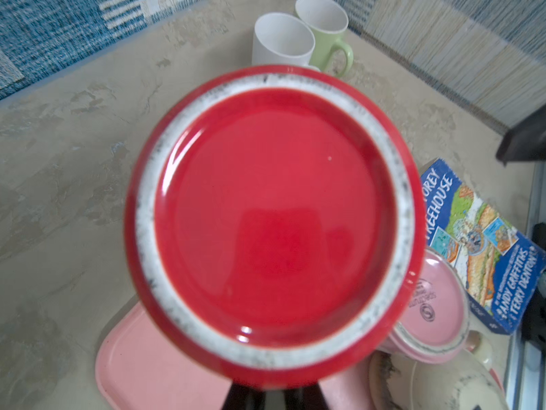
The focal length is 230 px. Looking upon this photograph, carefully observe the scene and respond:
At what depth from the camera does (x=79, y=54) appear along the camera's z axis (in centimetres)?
36.5

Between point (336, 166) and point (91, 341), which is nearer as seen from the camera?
point (336, 166)

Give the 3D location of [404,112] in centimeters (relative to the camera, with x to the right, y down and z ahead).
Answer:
(25.5, -16.7, 43.7)

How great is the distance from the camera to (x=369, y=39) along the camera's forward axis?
547 mm

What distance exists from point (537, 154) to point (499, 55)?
0.530m

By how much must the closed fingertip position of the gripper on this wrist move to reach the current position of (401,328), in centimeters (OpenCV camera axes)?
(9.3, 3.5, 7.3)

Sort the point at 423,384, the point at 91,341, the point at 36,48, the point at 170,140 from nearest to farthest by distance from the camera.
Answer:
1. the point at 170,140
2. the point at 423,384
3. the point at 91,341
4. the point at 36,48

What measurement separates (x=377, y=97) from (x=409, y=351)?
1.361 feet

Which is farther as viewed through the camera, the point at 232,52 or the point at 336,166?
the point at 232,52

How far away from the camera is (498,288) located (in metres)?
0.304

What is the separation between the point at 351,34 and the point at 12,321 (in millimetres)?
687

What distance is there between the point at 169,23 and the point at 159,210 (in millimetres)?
492

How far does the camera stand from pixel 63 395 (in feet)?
0.698

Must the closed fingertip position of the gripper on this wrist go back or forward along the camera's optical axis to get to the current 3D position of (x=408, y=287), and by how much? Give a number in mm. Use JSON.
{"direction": "back", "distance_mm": 40}

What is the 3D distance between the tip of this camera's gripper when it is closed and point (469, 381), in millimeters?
203

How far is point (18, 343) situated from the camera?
21.9 cm

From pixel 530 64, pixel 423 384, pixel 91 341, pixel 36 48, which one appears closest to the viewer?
pixel 423 384

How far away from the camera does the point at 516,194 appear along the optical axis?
0.410 m

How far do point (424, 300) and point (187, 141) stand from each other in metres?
0.205

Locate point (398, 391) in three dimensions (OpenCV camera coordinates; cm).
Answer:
(10.8, 15.0, 20.1)

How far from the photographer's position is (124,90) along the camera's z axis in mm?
340

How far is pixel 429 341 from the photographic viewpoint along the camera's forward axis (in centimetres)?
16.9

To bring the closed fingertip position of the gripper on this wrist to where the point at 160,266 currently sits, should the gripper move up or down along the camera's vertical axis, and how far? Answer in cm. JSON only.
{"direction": "up", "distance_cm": 3.4}

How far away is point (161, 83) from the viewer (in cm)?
35.6

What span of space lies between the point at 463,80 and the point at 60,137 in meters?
0.743

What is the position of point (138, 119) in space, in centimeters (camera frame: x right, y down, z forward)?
(-19.2, -11.4, 32.6)

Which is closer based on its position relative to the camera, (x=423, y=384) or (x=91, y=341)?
(x=423, y=384)
